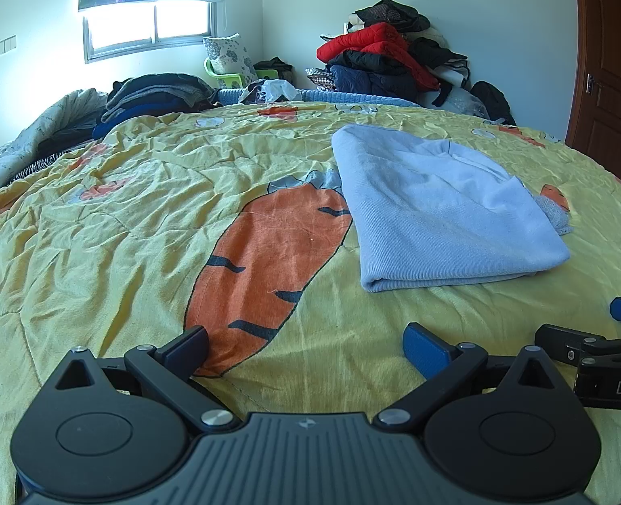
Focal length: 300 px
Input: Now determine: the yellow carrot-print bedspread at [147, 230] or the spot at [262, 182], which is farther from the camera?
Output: spot at [262, 182]
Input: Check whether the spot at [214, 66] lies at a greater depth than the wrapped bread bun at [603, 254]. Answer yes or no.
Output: Not in frame.
